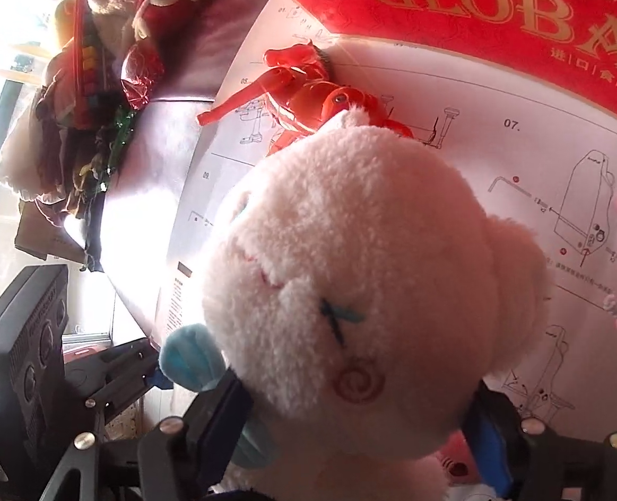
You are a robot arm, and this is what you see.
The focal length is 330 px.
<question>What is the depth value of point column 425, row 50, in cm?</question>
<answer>21.1 cm</answer>
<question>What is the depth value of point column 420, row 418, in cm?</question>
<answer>8.7 cm</answer>
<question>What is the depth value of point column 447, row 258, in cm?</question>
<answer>8.8 cm</answer>
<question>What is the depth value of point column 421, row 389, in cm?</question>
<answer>8.6 cm</answer>
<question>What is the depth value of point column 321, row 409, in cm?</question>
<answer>9.1 cm</answer>
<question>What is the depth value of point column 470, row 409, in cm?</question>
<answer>8.8 cm</answer>
